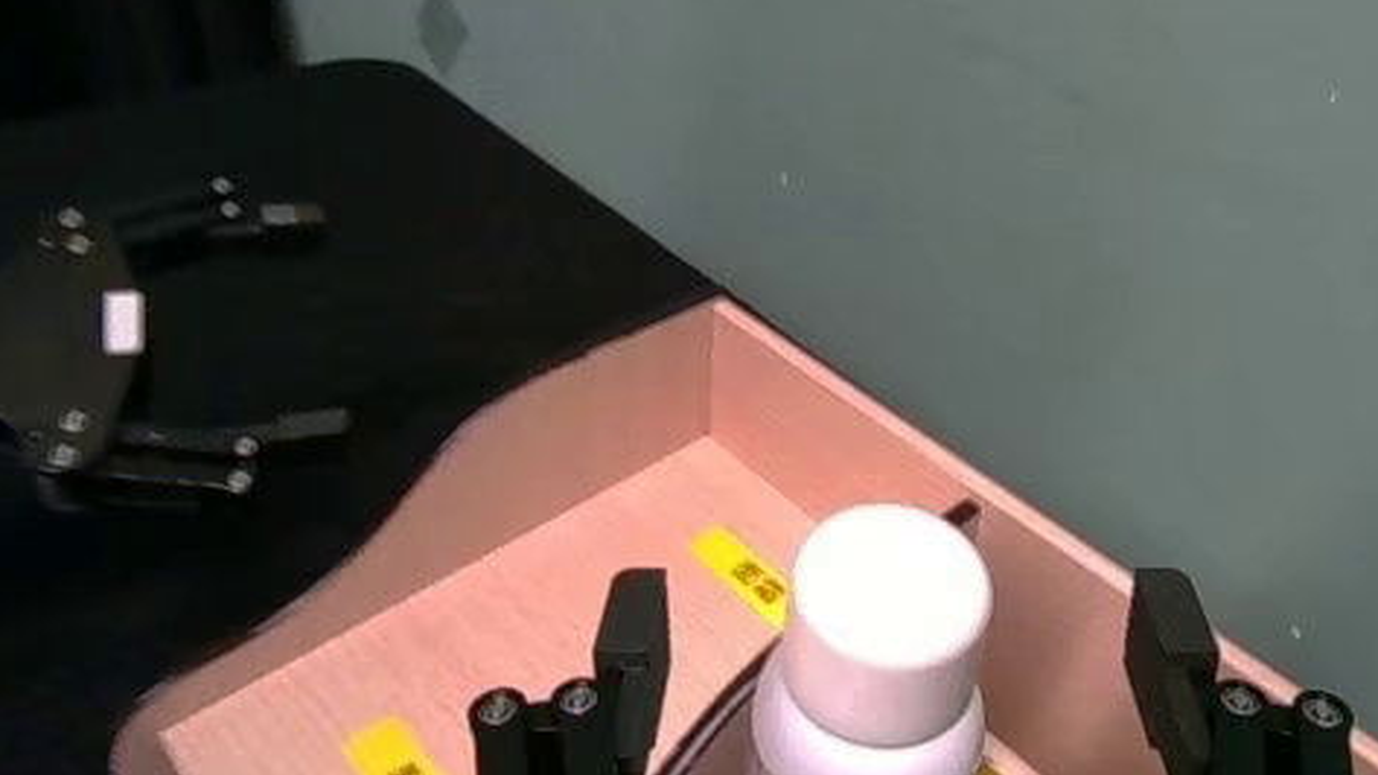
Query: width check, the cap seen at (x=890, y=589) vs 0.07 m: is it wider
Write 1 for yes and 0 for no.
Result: 0
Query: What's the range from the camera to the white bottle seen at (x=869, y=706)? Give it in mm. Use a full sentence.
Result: In camera coordinates, the white bottle seen at (x=869, y=706) has a depth of 190 mm.
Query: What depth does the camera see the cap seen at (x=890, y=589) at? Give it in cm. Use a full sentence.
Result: Looking through the camera, the cap seen at (x=890, y=589) is about 19.5 cm away.
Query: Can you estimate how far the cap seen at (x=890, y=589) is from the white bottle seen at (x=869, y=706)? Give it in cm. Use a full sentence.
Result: Measured point to point, the white bottle seen at (x=869, y=706) and the cap seen at (x=890, y=589) are 1.9 cm apart.
